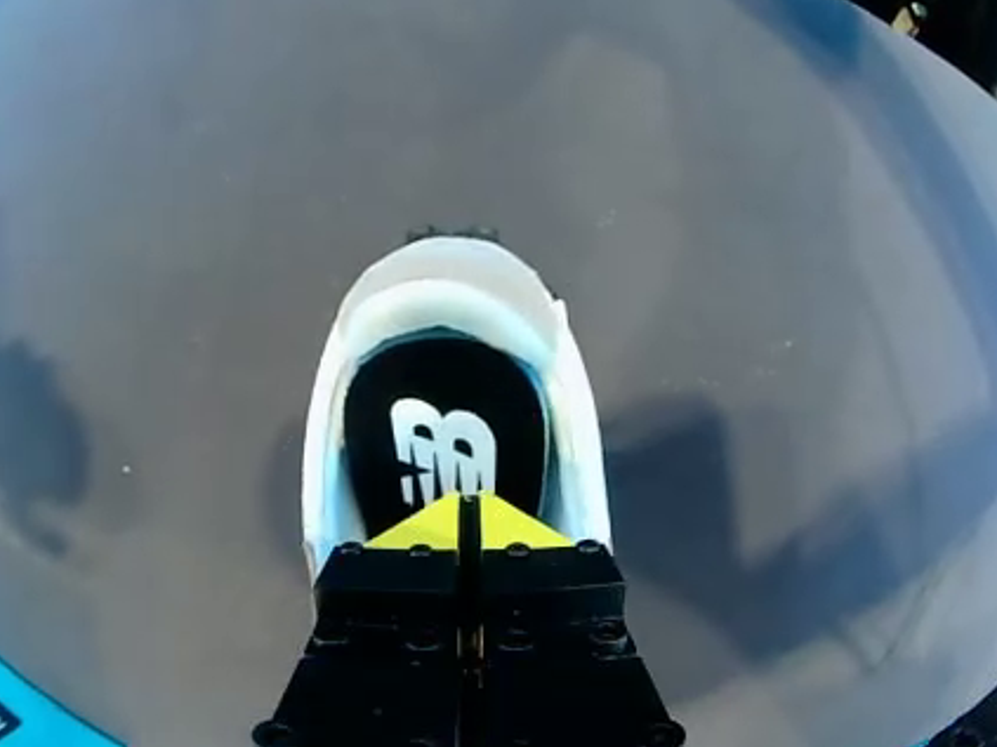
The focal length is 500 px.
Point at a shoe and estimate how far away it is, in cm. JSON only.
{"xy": [453, 387], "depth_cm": 12.2}
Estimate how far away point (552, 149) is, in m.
0.234
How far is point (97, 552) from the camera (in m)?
0.205
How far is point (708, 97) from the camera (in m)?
0.239
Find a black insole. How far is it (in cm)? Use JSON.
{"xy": [416, 451], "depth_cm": 13.2}
